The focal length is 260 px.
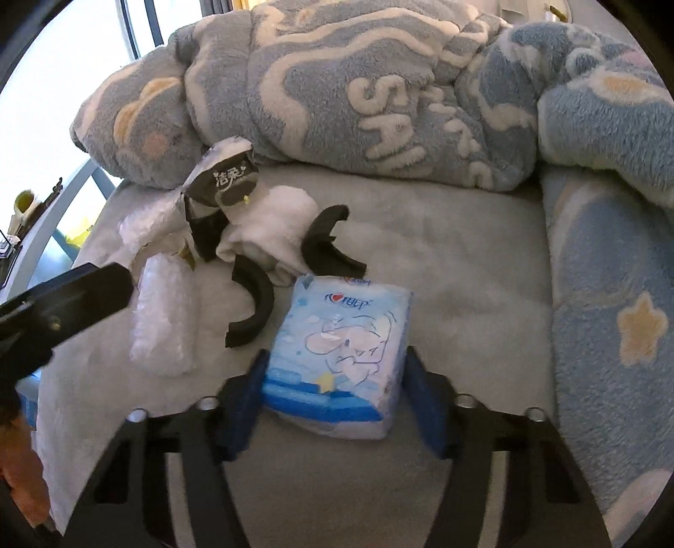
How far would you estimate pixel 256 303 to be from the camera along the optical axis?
0.449ft

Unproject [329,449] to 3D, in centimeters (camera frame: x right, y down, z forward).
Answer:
(-0.3, 6.8, 9.1)

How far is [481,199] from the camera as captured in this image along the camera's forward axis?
189 millimetres

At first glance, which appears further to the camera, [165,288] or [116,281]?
[165,288]

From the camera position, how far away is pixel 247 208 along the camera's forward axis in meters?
0.13

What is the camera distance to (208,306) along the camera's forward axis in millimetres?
140

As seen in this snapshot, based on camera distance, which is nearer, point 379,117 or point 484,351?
point 484,351

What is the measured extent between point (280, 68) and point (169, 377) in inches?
8.99

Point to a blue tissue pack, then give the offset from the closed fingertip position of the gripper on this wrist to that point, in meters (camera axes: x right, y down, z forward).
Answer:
(341, 358), offset (0.001, -0.008, -0.032)

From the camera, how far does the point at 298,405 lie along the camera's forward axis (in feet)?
0.29

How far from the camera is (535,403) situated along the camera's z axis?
0.301 ft

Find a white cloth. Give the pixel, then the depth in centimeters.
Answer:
(274, 223), 13.0 centimeters

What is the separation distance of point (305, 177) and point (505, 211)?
17.4cm

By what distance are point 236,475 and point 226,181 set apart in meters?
0.14

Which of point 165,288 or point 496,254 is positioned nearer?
point 165,288

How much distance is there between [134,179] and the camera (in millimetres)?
192

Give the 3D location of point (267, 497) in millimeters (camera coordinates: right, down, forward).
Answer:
(-29, 89, 78)

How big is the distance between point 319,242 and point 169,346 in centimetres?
8.8

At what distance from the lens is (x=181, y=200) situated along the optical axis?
0.379ft
